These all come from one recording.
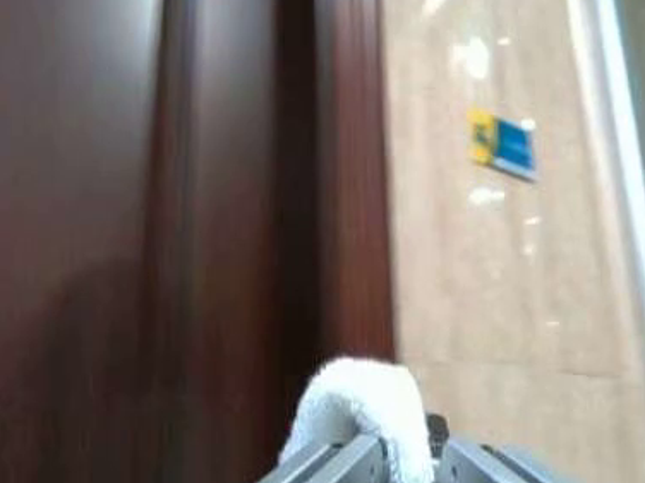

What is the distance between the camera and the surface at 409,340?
61.4 cm
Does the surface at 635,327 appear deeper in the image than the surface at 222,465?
yep
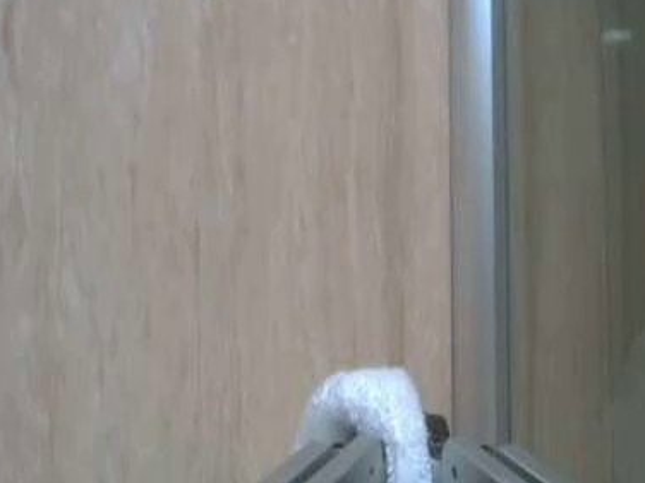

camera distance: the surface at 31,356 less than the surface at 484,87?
yep
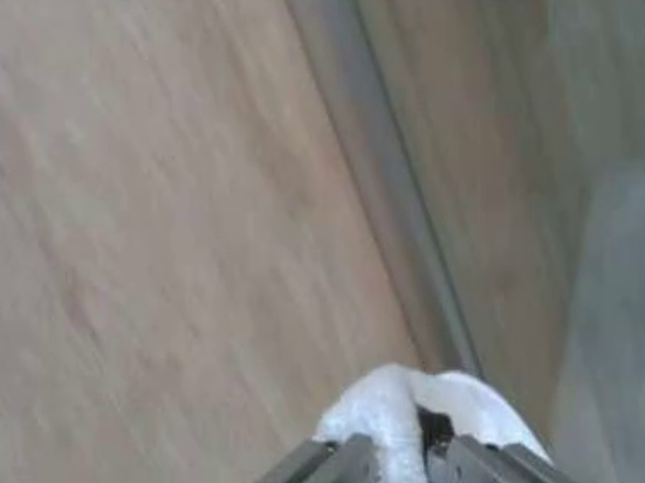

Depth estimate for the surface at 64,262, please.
26.3 cm
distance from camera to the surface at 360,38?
39.2 cm
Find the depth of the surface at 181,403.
29.6 cm
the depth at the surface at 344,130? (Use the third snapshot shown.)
41.2 cm
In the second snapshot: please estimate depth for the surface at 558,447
40.6 cm
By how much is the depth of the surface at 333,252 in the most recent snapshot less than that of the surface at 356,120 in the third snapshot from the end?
23.5 cm
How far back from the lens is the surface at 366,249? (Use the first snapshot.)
59.8 cm
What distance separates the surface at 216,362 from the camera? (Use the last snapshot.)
31.5 cm
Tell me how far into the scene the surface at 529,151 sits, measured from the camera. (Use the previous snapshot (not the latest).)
41.6 cm
